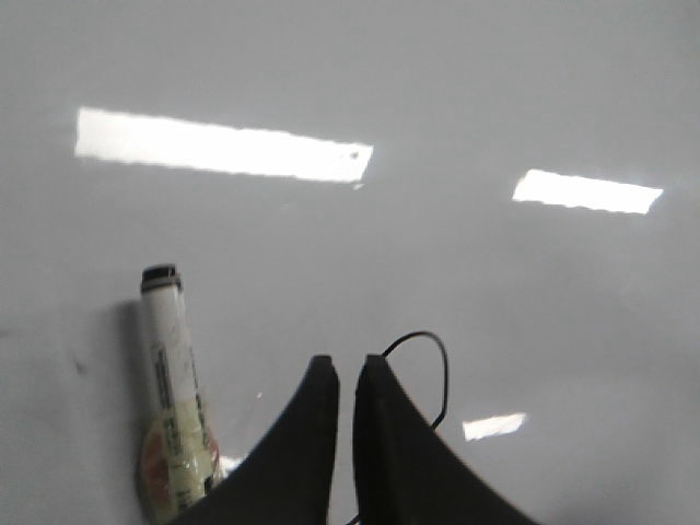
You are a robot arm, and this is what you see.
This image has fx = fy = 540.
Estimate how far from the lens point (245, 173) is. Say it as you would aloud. twenty-six centimetres
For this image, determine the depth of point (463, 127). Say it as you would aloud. thirty-five centimetres
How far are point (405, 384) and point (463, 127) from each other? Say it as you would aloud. seventeen centimetres
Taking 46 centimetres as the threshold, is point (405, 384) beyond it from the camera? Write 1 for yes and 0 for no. 0
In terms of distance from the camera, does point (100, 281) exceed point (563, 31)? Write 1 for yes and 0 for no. 0
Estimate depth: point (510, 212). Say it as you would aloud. thirty-six centimetres
